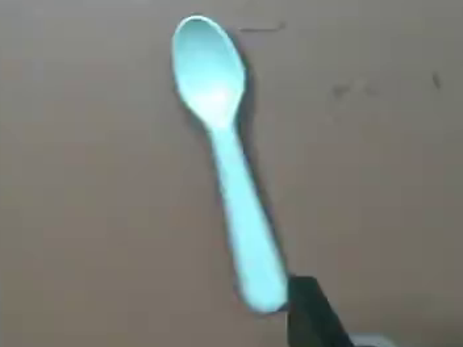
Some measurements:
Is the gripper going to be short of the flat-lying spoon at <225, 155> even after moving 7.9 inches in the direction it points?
no
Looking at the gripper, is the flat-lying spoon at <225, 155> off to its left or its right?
right
